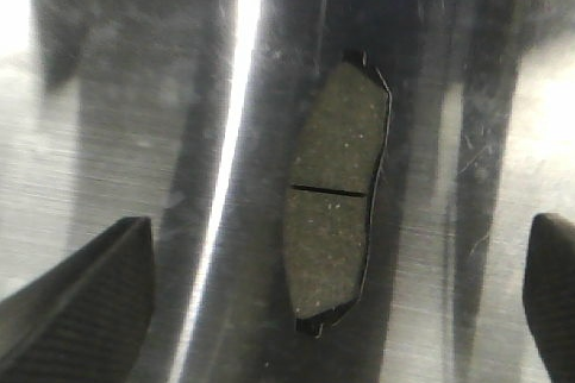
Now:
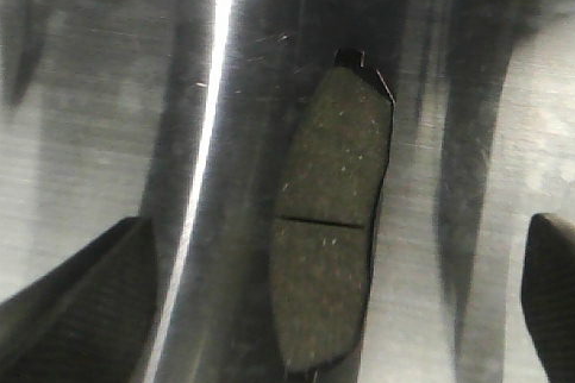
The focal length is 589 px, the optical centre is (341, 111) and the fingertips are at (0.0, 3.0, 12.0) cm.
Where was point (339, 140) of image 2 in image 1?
[343, 122]
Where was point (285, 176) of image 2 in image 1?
[297, 151]
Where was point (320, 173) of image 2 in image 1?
[327, 148]
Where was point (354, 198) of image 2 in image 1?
[355, 170]
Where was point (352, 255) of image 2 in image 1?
[354, 218]
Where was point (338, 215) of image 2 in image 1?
[342, 184]
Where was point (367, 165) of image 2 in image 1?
[366, 143]
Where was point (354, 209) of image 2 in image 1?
[355, 179]
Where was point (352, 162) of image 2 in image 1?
[354, 139]
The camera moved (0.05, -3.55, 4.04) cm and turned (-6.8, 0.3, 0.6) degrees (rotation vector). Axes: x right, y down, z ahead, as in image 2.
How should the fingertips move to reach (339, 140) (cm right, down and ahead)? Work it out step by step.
In image 1: (343, 122)
Lens distortion: small
Without the rotation = (343, 122) rotated by (6.8, -0.3, -0.6) degrees = (340, 52)
Disparity in y = 52 - 140 = -88 px
Pixels from centre = 52 - 111 = -59 px
Depth = (focal length · move down - pixels from centre · move ahead) / disparity = (589 · (-3.55) - (-59) · 4.04) / (-88) = (-2090.95 - (-238.36)) / (-88) = -1852.59 / (-88) = 21.1 cm
Right of the camera = (x - centre x) · depth / focal length = (339 - 341) · 21.1 / 589 = -0.1 cm
Down from the camera = (y - centre y) · depth / focal length = (140 - 111) · 21.1 / 589 = 1.0 cm
Offset = (right, down, depth) - fingertips = (-0.1, 1.0, 21.1) - (0.0, 3.0, 12.0) = (-0.1, -2.0, 9.1) cm
Between the fingers? no
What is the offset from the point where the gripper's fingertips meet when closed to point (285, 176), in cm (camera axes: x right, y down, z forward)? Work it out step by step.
In image 1: (297, 151)
Lens distortion: small
Without the rotation = (297, 151) rotated by (6.8, -0.3, -0.6) degrees = (294, 81)
Disparity in y = 81 - 176 = -95 px
Pixels from centre = 81 - 111 = -30 px
Depth = (focal length · move down - pixels from centre · move ahead) / disparity = (589 · (-3.55) - (-30) · 4.04) / (-95) = (-2090.95 - (-121.2)) / (-95) = -1969.75 / (-95) = 20.7 cm
Right of the camera = (x - centre x) · depth / focal length = (285 - 341) · 20.7 / 589 = -2.0 cm
Down from the camera = (y - centre y) · depth / focal length = (176 - 111) · 20.7 / 589 = 2.3 cm
Offset = (right, down, depth) - fingertips = (-2.0, 2.3, 20.7) - (0.0, 3.0, 12.0) = (-2.0, -0.7, 8.7) cm
Between the fingers? no
